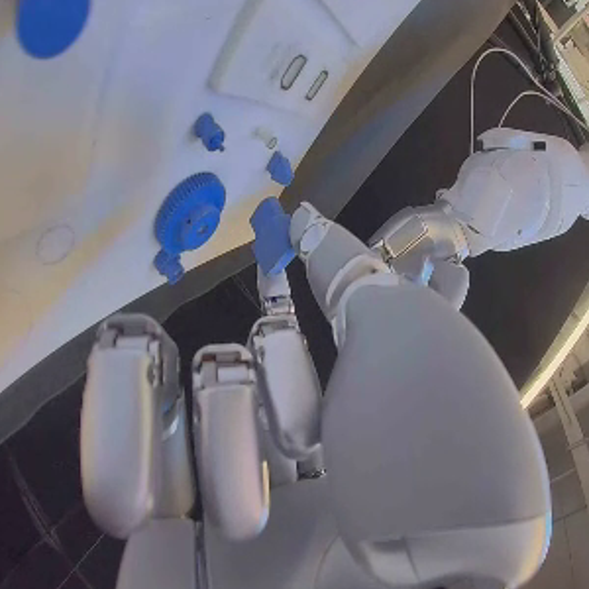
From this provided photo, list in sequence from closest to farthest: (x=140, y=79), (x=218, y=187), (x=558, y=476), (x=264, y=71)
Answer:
(x=140, y=79) < (x=264, y=71) < (x=218, y=187) < (x=558, y=476)

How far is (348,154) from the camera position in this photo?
16.41 inches

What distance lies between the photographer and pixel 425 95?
0.449 m

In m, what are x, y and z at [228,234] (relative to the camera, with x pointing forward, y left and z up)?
(0.302, 0.077, 0.055)

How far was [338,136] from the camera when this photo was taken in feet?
1.075

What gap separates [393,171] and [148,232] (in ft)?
2.054

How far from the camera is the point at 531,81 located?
0.404m

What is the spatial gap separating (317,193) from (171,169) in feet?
1.063

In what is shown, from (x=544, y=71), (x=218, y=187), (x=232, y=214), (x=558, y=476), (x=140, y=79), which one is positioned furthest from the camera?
(x=558, y=476)

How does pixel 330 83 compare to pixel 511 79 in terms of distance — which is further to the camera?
pixel 511 79

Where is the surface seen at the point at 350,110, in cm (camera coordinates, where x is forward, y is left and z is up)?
(29.1, -6.2, 18.1)

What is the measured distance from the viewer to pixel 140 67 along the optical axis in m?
0.094

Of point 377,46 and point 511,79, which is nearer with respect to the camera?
point 377,46

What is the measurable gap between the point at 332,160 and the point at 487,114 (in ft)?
1.535

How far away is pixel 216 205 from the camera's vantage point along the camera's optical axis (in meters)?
0.206

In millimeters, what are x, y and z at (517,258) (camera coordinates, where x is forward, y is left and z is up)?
(794, -864, 133)

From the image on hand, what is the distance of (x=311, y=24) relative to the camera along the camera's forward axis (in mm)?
138

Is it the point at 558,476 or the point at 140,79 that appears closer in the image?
the point at 140,79

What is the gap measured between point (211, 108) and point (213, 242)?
5.76 inches

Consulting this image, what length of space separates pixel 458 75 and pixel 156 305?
72.3 cm

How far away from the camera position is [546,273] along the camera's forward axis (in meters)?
0.774

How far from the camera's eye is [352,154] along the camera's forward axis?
1.406 feet

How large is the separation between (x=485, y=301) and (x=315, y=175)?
0.888 m
